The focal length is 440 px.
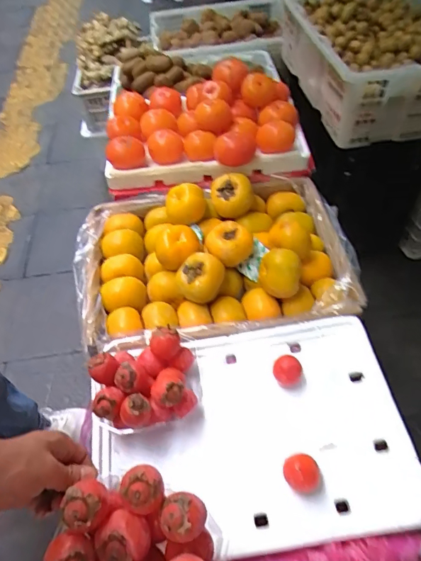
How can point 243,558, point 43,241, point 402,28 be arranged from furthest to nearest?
point 43,241, point 402,28, point 243,558

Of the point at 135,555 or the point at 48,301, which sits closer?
the point at 135,555

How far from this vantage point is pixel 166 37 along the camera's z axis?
1.219m

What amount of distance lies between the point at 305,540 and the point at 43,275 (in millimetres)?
1047

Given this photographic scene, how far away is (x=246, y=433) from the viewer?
62.4 cm

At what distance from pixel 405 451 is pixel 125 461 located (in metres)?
0.376

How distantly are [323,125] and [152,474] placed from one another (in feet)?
2.544

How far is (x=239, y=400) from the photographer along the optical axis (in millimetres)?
653

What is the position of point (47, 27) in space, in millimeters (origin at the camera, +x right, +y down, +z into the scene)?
(-767, -1190, 2057)

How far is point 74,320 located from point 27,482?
2.847 ft

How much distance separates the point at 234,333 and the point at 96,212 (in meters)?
0.381

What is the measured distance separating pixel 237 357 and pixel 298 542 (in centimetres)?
26.0

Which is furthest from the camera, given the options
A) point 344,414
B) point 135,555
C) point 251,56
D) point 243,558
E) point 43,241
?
point 43,241

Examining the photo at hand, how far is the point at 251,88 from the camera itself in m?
0.885

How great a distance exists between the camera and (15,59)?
210.7cm

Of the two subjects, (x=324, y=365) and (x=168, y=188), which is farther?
(x=168, y=188)

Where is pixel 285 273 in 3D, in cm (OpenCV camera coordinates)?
(12.0, -1.1, 69.6)

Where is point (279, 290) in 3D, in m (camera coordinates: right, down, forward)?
(0.112, 0.015, 0.707)

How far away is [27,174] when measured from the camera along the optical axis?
1535 mm

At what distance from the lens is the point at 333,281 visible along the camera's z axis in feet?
2.490

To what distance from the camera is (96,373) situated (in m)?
0.600

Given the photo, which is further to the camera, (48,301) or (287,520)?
(48,301)

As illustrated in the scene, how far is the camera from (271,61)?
107.0 centimetres
